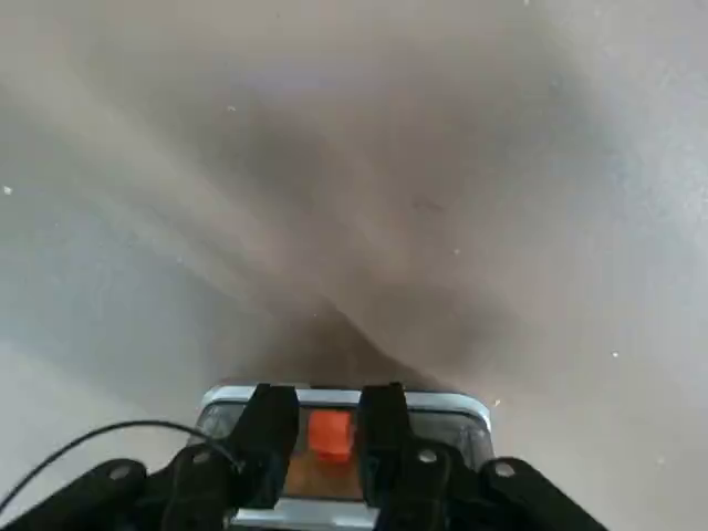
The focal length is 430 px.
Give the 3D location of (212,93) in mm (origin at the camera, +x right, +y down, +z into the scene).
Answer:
(-41, -50, 119)

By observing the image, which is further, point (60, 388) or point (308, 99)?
point (60, 388)

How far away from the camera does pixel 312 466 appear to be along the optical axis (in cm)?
16.0

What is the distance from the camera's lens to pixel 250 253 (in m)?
0.151

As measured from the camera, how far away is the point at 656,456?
19.7cm

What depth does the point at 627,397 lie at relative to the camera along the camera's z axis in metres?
0.176

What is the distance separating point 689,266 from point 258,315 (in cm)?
15.1

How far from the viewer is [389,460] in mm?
107

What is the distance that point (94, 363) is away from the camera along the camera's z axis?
0.196m

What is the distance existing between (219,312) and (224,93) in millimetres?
85

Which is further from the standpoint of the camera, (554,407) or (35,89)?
(554,407)

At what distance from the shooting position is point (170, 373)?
194 millimetres

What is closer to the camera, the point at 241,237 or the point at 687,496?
the point at 241,237

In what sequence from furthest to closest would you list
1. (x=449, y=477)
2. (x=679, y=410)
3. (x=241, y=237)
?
1. (x=679, y=410)
2. (x=241, y=237)
3. (x=449, y=477)

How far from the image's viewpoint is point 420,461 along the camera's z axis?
0.098m

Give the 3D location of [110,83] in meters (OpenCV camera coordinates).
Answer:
(-0.070, -0.053, 0.121)

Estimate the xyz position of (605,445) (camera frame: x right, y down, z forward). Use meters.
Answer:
(0.114, 0.081, 0.195)

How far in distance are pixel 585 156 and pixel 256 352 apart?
140 millimetres

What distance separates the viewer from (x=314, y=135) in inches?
4.88

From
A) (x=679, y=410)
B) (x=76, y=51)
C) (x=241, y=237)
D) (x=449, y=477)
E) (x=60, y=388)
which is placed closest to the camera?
(x=449, y=477)

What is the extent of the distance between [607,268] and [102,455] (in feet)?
0.901

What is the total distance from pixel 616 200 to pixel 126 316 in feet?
0.603

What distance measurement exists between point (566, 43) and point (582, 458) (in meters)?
0.185
